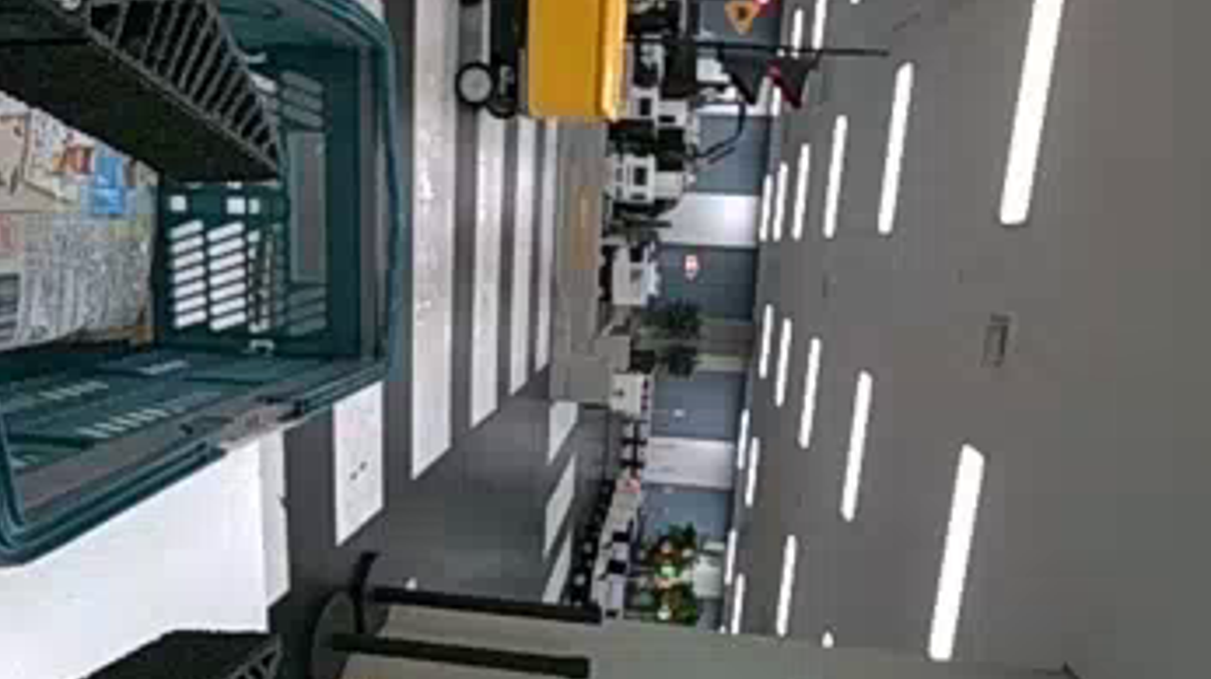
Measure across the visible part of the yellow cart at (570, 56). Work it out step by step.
Real span ≈ 60.4 cm
Endpoints: (491, 56), (624, 56)
Apparent span = 624 − 491 = 133 px
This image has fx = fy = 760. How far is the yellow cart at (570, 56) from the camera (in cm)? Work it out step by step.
Depth = focal length × real span ÷ apparent span = 760 × 60.4 ÷ 133 = 345.1 cm
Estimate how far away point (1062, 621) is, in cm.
299.3
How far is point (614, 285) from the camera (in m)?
9.024
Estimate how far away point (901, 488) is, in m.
5.105
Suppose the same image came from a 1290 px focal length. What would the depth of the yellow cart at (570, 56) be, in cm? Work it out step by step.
Depth = focal length × real span ÷ apparent span = 1290 × 60.4 ÷ 133 = 585.8 cm
